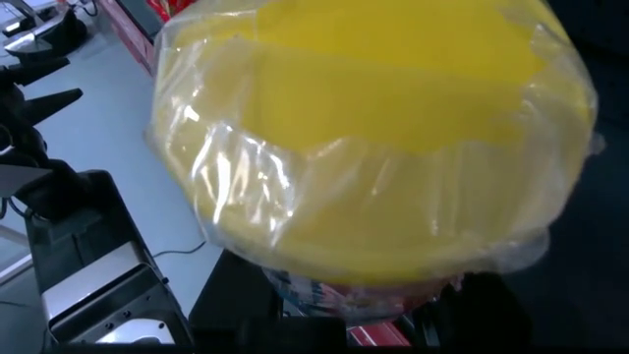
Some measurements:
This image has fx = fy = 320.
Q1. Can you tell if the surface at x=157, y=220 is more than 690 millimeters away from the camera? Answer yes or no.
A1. Yes

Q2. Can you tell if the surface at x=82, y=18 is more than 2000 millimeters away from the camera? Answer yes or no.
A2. Yes

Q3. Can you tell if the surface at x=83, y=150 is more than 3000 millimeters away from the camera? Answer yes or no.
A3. No

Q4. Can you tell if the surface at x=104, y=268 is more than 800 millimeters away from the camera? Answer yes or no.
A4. No

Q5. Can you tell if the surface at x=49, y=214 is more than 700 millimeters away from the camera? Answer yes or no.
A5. No

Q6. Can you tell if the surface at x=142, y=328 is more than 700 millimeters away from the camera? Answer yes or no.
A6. No

